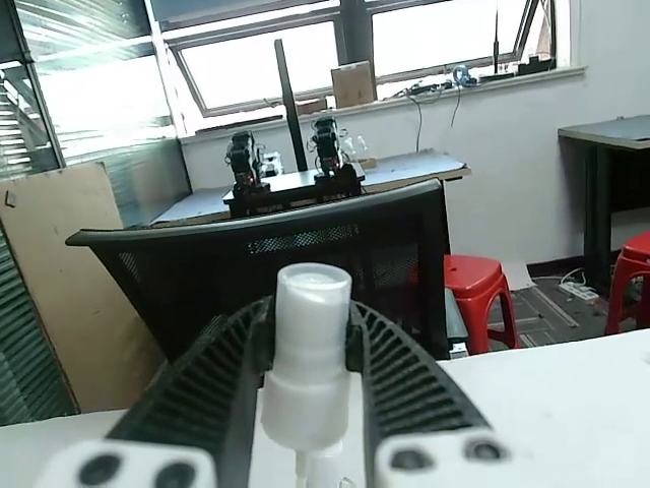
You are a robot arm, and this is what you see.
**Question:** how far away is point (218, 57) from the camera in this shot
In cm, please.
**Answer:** 202.5 centimeters.

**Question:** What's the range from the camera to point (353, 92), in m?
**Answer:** 1.998 meters.

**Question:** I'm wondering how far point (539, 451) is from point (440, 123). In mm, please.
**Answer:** 1805 millimeters.

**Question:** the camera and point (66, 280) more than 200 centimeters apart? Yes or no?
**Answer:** No.

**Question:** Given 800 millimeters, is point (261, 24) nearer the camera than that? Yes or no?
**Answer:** No.

